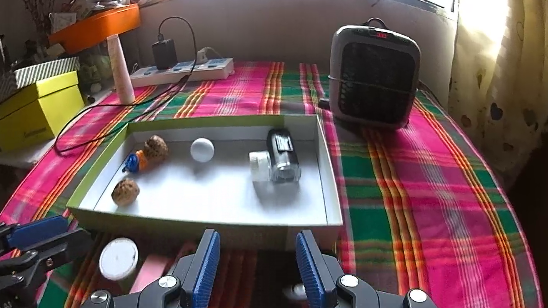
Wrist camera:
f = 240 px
Prompt: Find the true width of the white ball. (Unit: centimetres)
Response: Width-wise, the white ball comes in at 2.6 centimeters.

